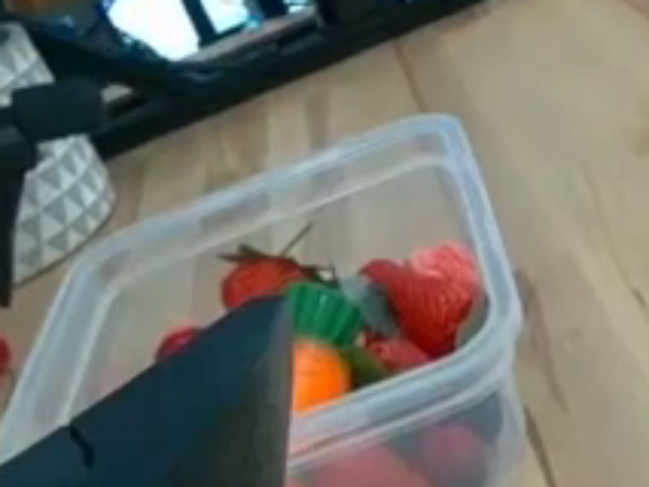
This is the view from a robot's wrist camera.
Could you estimate how far the point at (x=370, y=324) is from the camera?
35.3 cm
how far behind the point at (x=284, y=424), depth-wise, is the point at (x=647, y=263)?
27.7 cm
Find the depth of the point at (x=443, y=318).
35.1 cm
How much greater is the camera distance to the point at (x=370, y=98) than to the point at (x=647, y=178)?
21.9 cm
Could you estimate how far the point at (x=300, y=223) is from the camera?
43.2 cm
How distant is the point at (x=300, y=223) from the point at (x=370, y=98)?
23.3 cm
What's the straight distance from the point at (x=370, y=324) over to the point at (x=284, y=424)?
25.5 cm
